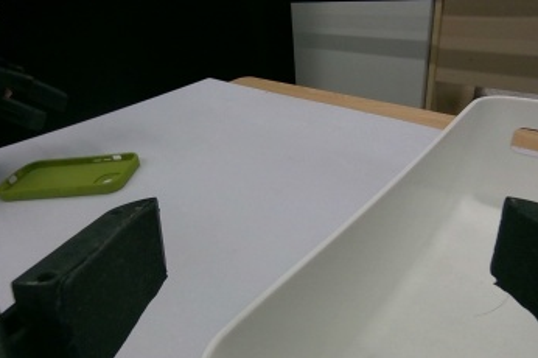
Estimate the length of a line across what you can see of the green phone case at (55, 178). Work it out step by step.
Physical size ≈ 15.7 cm
Edge pixels: (2, 183), (134, 171)
Apparent size = √((134 − 2)² + (183 − 171)²) = 133 px
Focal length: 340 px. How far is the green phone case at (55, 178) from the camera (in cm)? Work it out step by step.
Depth = focal length × physical size / apparent size = 340 × 15.7 / 133 = 40.1 cm
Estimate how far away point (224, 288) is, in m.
0.247
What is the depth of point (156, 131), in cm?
51.7
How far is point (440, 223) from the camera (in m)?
0.268
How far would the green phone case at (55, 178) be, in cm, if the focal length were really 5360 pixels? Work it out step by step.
Depth = focal length × physical size / apparent size = 5360 × 15.7 / 133 = 632.7 cm
